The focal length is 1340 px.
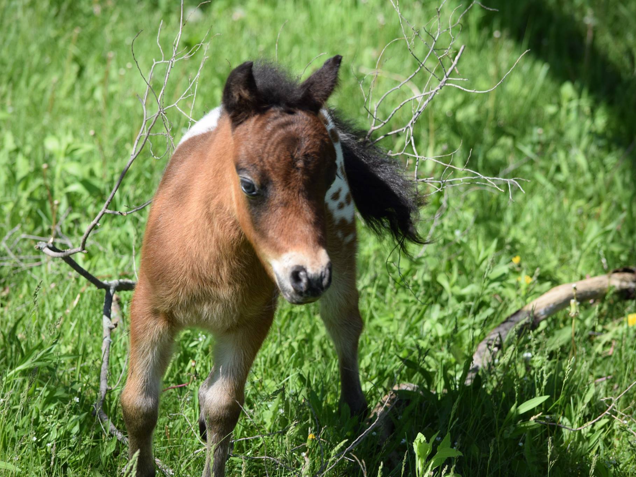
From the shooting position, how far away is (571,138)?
11736 millimetres

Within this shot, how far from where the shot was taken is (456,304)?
8.10 meters

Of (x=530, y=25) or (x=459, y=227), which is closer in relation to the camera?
(x=459, y=227)

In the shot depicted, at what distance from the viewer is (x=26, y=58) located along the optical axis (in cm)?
1196

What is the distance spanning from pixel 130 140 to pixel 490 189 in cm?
279

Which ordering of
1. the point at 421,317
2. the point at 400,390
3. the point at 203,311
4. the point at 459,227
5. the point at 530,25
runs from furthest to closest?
the point at 530,25 > the point at 459,227 > the point at 421,317 > the point at 400,390 > the point at 203,311

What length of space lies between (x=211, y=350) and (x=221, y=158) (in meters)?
1.94

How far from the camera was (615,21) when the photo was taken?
50.6 ft

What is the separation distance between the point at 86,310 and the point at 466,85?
5749 mm

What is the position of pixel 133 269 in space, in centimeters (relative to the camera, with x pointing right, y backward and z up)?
(-109, -793, -18)

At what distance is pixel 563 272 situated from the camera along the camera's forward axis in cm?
922

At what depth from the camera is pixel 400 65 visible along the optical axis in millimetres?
12553

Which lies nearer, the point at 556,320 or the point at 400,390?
the point at 400,390

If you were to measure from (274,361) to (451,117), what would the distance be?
16.1ft

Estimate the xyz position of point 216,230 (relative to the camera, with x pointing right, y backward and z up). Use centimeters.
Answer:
(-41, -534, 3)

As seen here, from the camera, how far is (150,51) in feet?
40.6

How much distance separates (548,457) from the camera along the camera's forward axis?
5.25 m

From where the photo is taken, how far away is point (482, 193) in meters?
10.4

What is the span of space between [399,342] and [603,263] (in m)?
2.08

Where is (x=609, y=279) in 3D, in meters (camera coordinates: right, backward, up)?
(1.87, -8.65, -0.26)

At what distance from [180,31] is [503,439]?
2.53 m

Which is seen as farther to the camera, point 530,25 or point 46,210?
point 530,25

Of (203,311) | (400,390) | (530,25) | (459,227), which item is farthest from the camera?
(530,25)
